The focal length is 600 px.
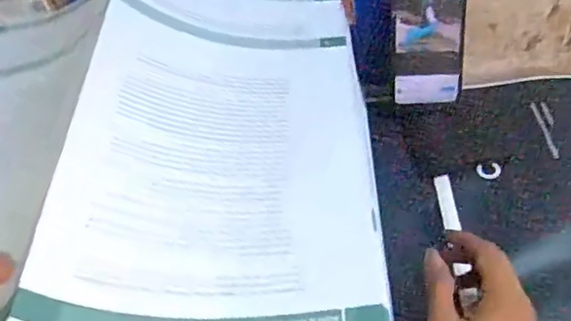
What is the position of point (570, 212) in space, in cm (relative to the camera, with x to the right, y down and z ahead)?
(26.7, 4.9, 54.6)

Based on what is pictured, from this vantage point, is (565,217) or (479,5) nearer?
(565,217)

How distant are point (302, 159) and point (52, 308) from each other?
19.9 cm

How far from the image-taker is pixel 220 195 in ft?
1.395

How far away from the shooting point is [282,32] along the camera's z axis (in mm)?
561

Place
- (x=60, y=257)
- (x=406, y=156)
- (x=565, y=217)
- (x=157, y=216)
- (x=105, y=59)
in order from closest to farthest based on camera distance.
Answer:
1. (x=60, y=257)
2. (x=157, y=216)
3. (x=105, y=59)
4. (x=565, y=217)
5. (x=406, y=156)

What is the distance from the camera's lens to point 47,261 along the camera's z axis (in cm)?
35.5

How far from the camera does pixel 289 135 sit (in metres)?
0.473

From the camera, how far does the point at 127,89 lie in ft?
1.486

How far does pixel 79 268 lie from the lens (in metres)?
0.362

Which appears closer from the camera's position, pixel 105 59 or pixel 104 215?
pixel 104 215

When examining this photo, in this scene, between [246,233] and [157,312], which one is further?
[246,233]

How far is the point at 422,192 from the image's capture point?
58.7 cm

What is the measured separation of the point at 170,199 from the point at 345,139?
0.511 feet

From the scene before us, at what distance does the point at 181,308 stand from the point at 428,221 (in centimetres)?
27.6

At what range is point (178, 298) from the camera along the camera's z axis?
0.373 meters

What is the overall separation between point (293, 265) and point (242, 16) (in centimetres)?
26.6

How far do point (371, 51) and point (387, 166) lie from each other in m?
0.125

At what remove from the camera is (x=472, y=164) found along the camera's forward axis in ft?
1.982

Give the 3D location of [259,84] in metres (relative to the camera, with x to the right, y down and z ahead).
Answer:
(-0.021, -0.063, 0.502)

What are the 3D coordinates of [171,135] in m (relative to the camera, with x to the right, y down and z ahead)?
(-0.082, -0.018, 0.444)

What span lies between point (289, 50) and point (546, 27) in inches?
12.53

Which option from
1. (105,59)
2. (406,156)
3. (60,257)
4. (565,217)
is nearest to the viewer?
(60,257)
